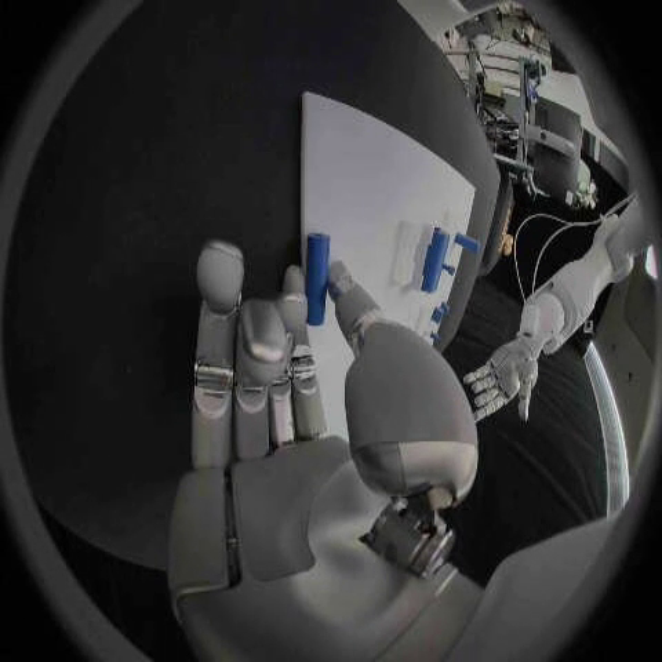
<question>What depth would a depth sensor at the camera report for point <341, 395> (cm)? Just the number.</question>
<answer>22.5</answer>
<question>Is the short blue peg seen at <319, 276> in front of point <184, 247>, as seen from the camera? Answer yes or no.</question>
<answer>no</answer>
<question>Any idea how far point <345, 182> is from the short blue peg seen at <319, 276> (cm)? Just the number.</question>
<answer>5.6</answer>
<question>Can you tell me which is farther away, point <432, 299> or point <181, 443>?</question>
<answer>point <432, 299></answer>
<question>quick check: point <345, 182> or point <250, 226> closer to cam?</question>
<answer>point <250, 226></answer>
<question>Point <177, 377> is how far from point <432, 299> (cm)? Just the number.</question>
<answer>35.5</answer>
<question>From the camera, how far is point <177, 377> (cm)? Just the number.</question>
<answer>9.5</answer>
<question>How much is the distance from point <181, 443> to point <341, 395> (cm)? Just the number.</question>
<answer>18.0</answer>
